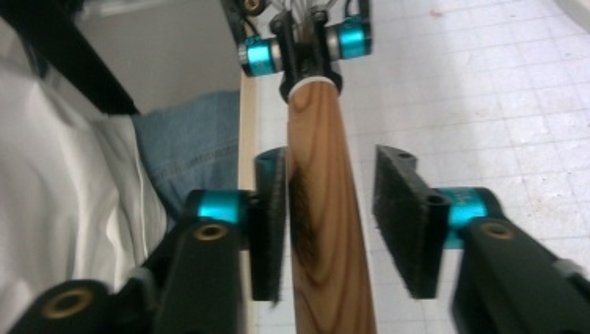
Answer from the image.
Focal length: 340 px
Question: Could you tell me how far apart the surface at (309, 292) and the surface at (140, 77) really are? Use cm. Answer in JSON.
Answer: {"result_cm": 125.8}

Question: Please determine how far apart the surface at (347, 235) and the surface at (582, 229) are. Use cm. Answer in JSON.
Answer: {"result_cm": 18.3}

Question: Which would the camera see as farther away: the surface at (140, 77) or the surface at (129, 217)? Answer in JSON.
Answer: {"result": "surface at (140, 77)"}

